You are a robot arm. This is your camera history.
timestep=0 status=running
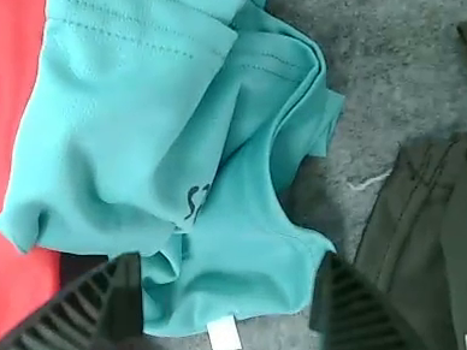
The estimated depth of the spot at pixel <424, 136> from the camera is 26 cm.
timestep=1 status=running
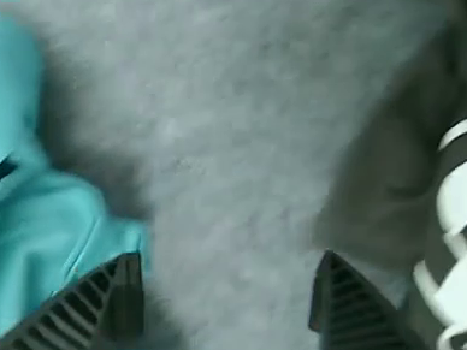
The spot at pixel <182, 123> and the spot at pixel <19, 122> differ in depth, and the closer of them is the spot at pixel <19, 122>.
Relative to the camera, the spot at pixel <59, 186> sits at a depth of 24 cm.
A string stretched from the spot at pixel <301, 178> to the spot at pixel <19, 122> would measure 13 cm.
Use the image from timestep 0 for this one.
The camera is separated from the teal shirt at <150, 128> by 16 cm.
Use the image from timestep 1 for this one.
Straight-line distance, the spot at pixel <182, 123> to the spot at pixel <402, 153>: 11 cm.
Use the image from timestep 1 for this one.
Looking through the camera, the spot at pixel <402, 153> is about 26 cm away.
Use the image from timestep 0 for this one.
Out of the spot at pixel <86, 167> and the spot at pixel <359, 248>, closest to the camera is the spot at pixel <86, 167>.
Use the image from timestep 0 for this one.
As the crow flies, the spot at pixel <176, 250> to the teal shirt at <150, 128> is 10 cm.
